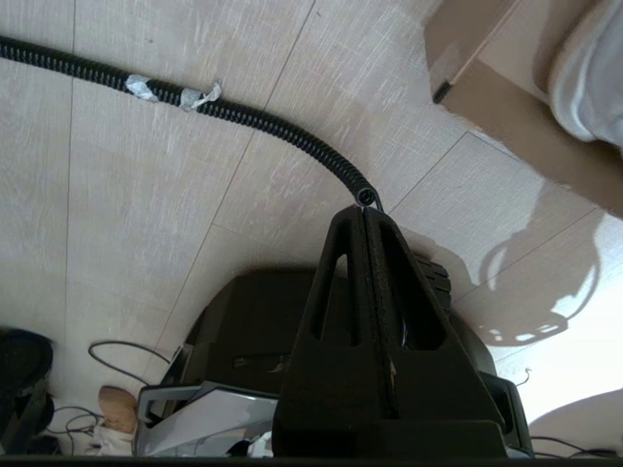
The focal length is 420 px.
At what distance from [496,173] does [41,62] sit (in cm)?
50.9

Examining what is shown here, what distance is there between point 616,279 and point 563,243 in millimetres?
109

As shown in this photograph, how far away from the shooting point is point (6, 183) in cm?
61.9

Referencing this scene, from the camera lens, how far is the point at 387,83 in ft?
1.392

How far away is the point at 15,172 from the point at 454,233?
0.610 metres

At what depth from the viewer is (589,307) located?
0.607 m

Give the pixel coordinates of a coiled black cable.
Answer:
[274,129]

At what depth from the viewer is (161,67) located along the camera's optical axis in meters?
0.454

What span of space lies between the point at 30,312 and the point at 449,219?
0.906 meters

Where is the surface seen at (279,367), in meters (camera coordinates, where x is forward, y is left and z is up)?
(0.461, 0.035, -0.147)

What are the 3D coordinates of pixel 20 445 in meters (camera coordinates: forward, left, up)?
(1.067, 0.731, -0.533)

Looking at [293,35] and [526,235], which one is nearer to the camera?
[293,35]

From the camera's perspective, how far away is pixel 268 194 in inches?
22.01

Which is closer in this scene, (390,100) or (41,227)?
(390,100)

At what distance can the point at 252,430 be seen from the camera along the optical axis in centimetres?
48.7

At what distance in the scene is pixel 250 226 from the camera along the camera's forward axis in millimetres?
609

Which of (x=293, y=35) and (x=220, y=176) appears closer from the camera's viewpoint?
(x=293, y=35)

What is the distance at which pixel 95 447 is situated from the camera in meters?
1.603
